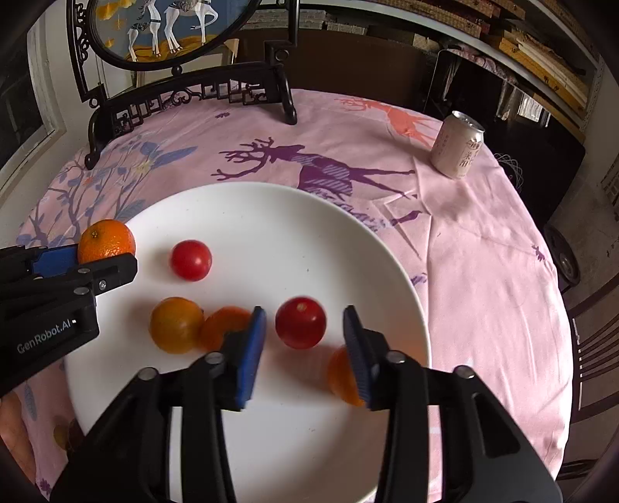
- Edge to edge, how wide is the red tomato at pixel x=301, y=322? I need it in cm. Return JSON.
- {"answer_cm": 2.8}
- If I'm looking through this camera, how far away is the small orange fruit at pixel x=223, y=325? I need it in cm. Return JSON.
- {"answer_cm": 12.2}
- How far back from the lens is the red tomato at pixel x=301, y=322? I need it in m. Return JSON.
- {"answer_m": 0.121}
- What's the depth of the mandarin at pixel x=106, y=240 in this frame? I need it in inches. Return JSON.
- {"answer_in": 4.2}
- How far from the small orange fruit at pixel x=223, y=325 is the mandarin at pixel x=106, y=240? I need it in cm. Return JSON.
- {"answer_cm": 9.1}
